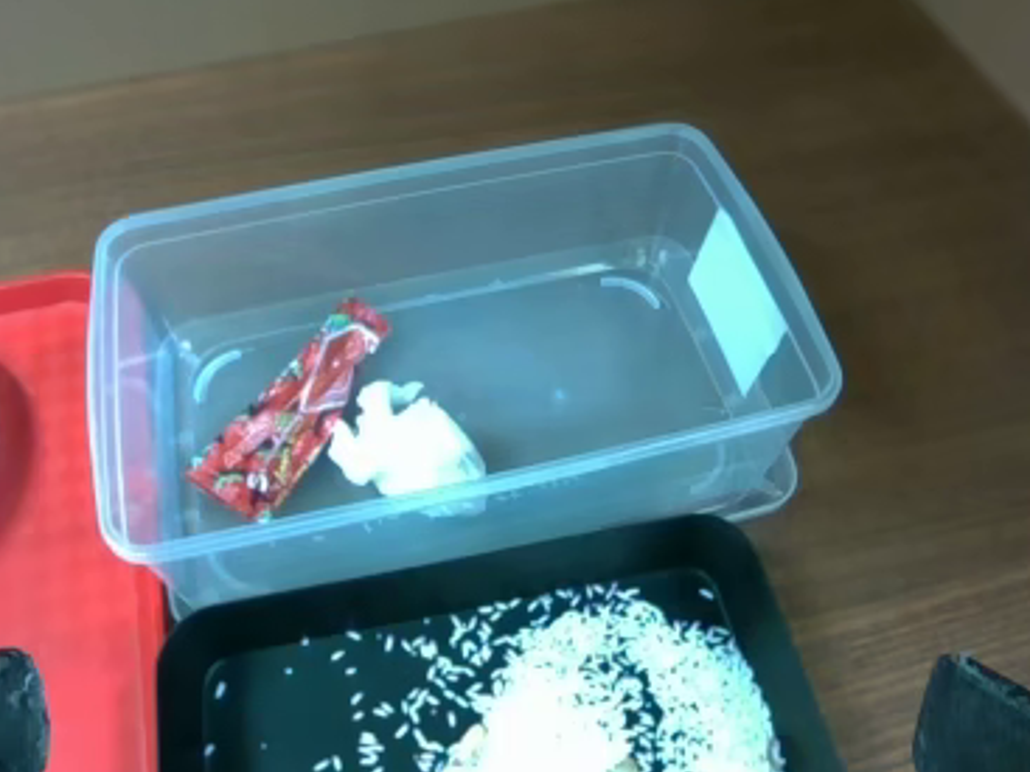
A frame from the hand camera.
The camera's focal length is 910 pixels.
Q: Suppose a camera move to centre the red wrapper is too small. Which side of centre will the red wrapper still be on, left or right?
A) left
B) right
A: A) left
Q: Which side of centre, left or right, is the only one the red wrapper is absent from?
A) left
B) right
A: B) right
